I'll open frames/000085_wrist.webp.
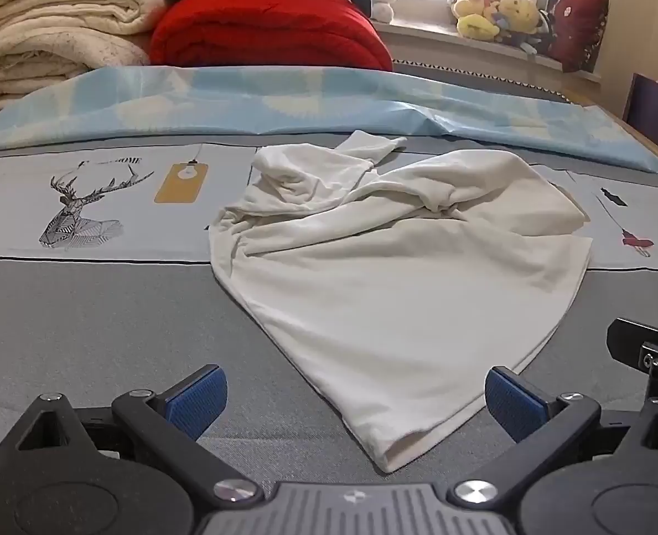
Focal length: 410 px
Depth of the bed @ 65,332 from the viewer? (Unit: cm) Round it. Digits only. 33
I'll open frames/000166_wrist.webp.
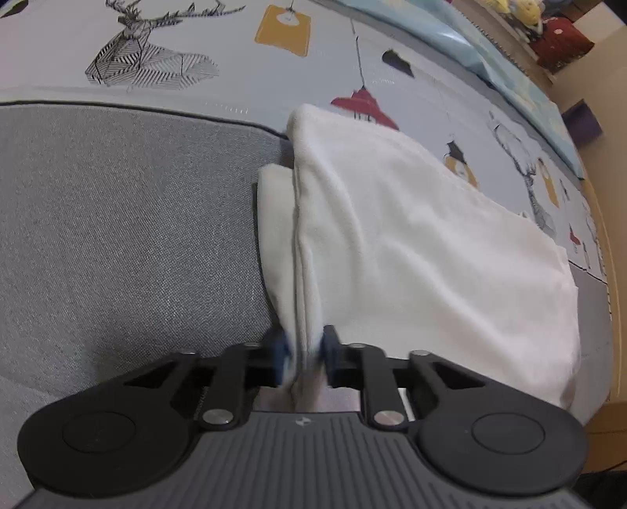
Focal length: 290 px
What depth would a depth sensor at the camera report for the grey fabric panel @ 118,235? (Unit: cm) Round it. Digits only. 14
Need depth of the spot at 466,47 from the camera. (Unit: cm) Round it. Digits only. 42
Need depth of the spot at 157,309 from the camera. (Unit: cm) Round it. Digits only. 14
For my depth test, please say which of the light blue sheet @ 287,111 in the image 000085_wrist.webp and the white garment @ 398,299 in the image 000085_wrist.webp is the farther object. light blue sheet
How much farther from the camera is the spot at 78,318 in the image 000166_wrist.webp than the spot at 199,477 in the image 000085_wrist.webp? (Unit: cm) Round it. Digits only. 6
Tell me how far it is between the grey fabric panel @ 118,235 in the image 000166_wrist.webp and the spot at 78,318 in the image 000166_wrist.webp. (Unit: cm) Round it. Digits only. 5
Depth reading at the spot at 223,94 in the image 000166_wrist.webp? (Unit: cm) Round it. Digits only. 20
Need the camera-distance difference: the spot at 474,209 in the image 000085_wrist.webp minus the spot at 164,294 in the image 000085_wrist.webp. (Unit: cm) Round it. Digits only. 10
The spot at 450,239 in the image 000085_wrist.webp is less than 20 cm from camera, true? nope
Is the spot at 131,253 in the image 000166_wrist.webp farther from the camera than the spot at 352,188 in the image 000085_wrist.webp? nope
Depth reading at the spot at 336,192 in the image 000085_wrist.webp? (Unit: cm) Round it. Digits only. 51
